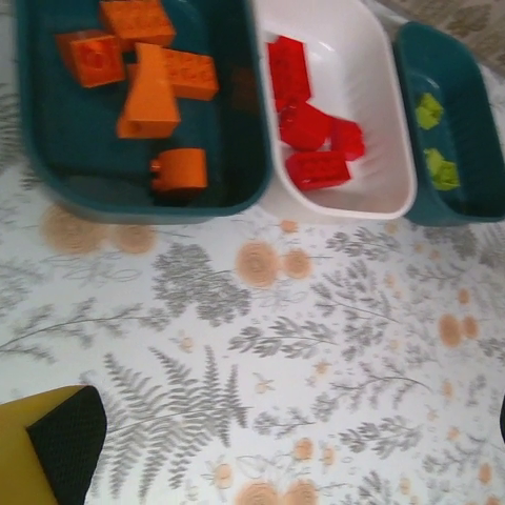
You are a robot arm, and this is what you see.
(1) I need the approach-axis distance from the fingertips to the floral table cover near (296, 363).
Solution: 8.4in
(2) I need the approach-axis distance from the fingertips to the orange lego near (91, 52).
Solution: 10.5in
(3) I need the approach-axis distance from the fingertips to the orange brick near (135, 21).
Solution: 12.0in
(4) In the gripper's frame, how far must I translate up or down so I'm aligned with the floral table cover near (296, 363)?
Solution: 6.8in down
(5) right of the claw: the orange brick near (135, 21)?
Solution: no
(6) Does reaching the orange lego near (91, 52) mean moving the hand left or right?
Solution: left
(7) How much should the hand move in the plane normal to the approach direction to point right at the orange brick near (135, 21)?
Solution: 5.1in left, 3.8in up
